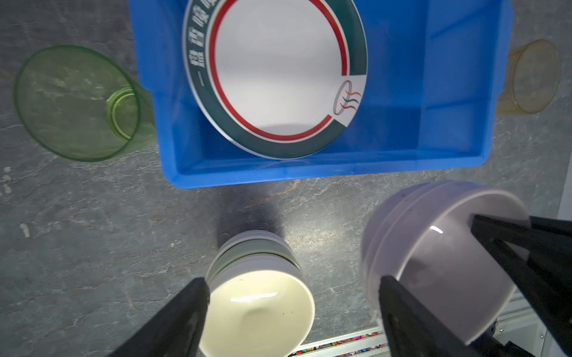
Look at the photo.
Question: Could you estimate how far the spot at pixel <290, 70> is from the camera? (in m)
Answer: 0.237

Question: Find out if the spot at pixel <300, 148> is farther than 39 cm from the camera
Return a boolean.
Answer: false

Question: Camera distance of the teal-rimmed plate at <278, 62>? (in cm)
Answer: 23.3

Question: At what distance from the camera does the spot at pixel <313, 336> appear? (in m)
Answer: 0.354

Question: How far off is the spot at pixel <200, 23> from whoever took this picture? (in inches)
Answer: 7.8

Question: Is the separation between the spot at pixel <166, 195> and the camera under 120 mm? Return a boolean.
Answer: false

